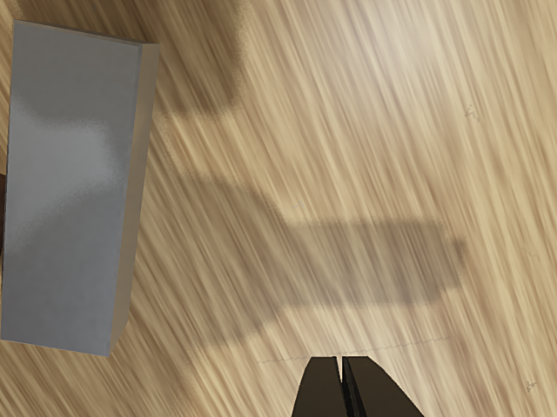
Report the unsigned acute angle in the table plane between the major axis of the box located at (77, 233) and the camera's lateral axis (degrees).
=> 79
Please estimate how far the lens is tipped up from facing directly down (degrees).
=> 17
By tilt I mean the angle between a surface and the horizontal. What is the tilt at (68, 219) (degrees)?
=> 0
